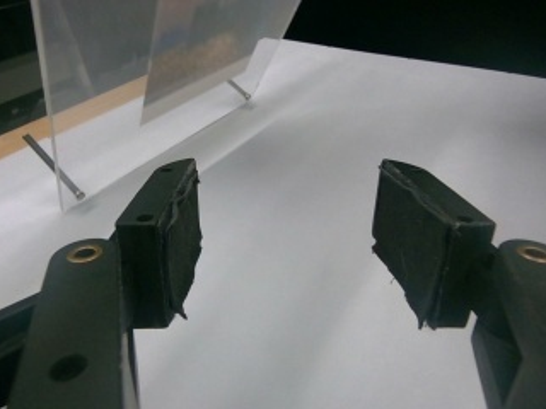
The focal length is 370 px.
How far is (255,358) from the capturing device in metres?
0.20

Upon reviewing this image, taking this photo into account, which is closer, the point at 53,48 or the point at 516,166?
the point at 53,48

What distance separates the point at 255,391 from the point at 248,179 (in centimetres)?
17.8

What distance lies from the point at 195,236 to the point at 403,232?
57 millimetres

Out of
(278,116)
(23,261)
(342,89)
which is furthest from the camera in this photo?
(342,89)

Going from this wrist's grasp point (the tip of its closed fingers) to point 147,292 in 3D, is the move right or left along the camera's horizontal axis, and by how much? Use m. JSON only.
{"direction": "left", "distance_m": 0.030}

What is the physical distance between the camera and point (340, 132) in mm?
377

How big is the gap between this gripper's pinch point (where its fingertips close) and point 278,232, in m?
0.16

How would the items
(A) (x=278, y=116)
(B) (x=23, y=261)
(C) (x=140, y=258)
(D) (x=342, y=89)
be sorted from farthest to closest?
(D) (x=342, y=89) > (A) (x=278, y=116) > (B) (x=23, y=261) > (C) (x=140, y=258)

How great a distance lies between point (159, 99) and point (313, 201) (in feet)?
0.48

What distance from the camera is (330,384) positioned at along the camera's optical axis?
183 mm

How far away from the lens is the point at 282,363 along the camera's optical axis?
0.19m

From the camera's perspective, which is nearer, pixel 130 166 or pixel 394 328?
pixel 394 328

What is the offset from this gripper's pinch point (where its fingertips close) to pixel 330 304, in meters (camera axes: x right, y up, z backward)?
(0.031, -0.064, -0.112)

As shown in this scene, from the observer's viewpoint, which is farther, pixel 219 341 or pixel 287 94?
pixel 287 94

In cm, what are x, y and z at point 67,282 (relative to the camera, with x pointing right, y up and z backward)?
(-3.8, -1.4, -6.7)

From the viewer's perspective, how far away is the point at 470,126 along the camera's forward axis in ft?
1.25

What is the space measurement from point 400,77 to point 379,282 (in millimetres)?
350

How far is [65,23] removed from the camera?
0.18 m

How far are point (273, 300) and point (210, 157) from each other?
17.1 centimetres

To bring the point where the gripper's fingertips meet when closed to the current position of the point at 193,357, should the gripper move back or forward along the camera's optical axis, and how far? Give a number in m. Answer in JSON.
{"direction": "forward", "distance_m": 0.089}

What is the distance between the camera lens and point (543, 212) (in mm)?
277

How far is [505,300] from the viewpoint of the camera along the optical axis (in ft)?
0.22

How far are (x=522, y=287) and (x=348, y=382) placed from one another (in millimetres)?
140

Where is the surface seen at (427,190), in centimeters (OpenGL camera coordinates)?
(3.8, 0.4, -9.2)

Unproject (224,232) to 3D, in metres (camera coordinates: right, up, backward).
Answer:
(-0.035, -0.020, -0.268)

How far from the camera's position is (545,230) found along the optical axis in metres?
0.26
